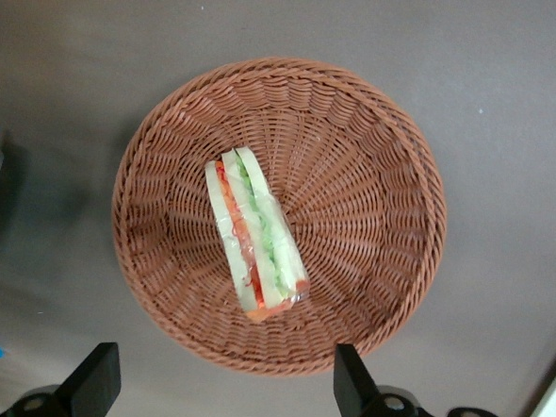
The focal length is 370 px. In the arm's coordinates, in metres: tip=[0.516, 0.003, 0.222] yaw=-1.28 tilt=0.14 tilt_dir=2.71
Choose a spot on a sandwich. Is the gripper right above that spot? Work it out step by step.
Sandwich: pixel (254, 237)
Spot straight below the gripper: (254, 260)
Gap right in the image ~ 0.000 m
Gap up in the image ~ 0.014 m
Image right, in the arm's axes = (cos(yaw), sin(yaw)) = (cos(-1.28), sin(-1.28)) = (0.287, -0.958)
Image up, in the arm's axes = (-sin(yaw), cos(yaw)) = (0.958, 0.287)
Move = gap right * image right + gap up * image up = 0.000 * (0.287, -0.958) + 0.014 * (0.958, 0.287) = (0.013, 0.004) m
Goal = tip + move = (0.516, 0.003) + (0.013, 0.004) = (0.529, 0.007) m
Length of the move = sqrt(0.013**2 + 0.004**2) = 0.014 m
Lined up (within 0.02 m)? 0.014 < 0.02, so yes
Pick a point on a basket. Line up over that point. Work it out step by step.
Basket: pixel (367, 170)
Spot straight below the gripper: (254, 260)
Gap right in the image ~ 0.098 m
Gap up in the image ~ 0.056 m
Image right, in the arm's axes = (cos(yaw), sin(yaw)) = (cos(-1.28), sin(-1.28)) = (0.287, -0.958)
Image up, in the arm's axes = (-sin(yaw), cos(yaw)) = (0.958, 0.287)
Move = gap right * image right + gap up * image up = 0.098 * (0.287, -0.958) + 0.056 * (0.958, 0.287) = (0.082, -0.078) m
Goal = tip + move = (0.516, 0.003) + (0.082, -0.078) = (0.598, -0.075) m
Length of the move = sqrt(0.082**2 + (-0.078)**2) = 0.113 m
Lined up before moving (within 0.02 m)? 0.113 >= 0.02, so no
